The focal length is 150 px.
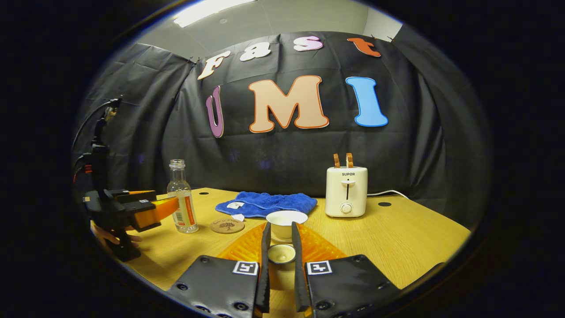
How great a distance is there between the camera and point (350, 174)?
36.6 centimetres

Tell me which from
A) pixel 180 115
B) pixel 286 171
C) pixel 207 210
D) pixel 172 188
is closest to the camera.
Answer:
pixel 172 188

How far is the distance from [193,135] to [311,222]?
36.99 inches

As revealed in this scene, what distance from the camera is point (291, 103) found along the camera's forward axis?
622 mm

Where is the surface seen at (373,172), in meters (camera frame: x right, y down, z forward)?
(0.411, 0.048, 0.547)

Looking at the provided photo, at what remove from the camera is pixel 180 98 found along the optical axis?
760 millimetres

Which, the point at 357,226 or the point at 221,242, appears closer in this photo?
the point at 221,242

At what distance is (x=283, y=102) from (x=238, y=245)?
26.76 inches

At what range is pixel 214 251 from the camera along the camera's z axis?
0.21 meters

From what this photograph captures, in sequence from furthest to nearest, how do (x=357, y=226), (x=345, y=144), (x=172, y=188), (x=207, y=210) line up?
(x=345, y=144) > (x=207, y=210) > (x=357, y=226) > (x=172, y=188)

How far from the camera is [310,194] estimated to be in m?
0.67

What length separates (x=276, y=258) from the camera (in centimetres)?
9.5

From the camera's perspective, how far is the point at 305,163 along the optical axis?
64.7cm

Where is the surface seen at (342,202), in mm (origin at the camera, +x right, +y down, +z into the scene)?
(176, 132, 377)

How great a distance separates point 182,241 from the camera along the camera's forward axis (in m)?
0.21

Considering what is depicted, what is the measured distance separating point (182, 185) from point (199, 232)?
149 mm

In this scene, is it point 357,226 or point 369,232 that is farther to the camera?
point 357,226

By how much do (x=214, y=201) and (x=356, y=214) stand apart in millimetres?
589

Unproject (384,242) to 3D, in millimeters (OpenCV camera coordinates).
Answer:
(219, 195, 197)

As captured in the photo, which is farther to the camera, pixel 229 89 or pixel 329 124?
pixel 229 89

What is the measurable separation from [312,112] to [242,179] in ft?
1.75

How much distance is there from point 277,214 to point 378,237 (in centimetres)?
25.5

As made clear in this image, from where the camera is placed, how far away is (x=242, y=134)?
28.24 inches
